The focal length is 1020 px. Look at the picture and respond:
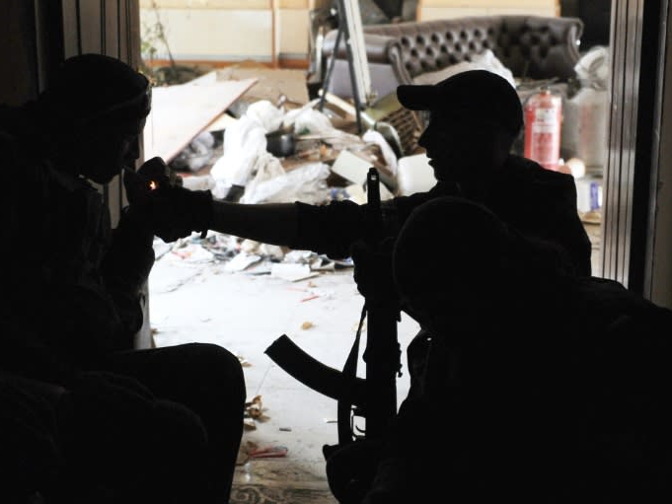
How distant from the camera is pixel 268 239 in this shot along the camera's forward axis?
271cm

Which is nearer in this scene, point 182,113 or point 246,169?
point 246,169

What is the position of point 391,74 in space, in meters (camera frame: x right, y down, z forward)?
(0.63, -2.04, 11.71)

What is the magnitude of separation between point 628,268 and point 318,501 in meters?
1.56

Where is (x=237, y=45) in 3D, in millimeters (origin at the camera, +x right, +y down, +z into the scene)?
(-1491, -3116, 15436)

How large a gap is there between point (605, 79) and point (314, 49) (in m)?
4.43

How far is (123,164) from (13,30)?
34.0 inches

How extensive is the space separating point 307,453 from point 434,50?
965cm

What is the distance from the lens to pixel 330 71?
10.2 m

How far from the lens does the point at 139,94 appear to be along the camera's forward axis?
7.89 feet

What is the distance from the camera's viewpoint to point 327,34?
505 inches

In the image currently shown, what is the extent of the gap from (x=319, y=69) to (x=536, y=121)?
156 inches

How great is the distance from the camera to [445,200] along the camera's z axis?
1.79 m

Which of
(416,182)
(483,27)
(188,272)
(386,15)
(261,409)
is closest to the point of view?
(261,409)

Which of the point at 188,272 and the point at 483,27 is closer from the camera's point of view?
the point at 188,272

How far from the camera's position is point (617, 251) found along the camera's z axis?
439 cm

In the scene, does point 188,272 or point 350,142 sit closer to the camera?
point 188,272

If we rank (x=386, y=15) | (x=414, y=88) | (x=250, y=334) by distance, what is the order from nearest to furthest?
(x=414, y=88), (x=250, y=334), (x=386, y=15)

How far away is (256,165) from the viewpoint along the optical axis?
8111 millimetres

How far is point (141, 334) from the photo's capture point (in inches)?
168

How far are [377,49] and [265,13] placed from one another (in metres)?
4.11

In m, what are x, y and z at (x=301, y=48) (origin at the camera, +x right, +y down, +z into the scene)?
(-0.52, -3.04, 15.27)

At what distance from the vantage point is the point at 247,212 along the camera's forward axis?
8.81 feet
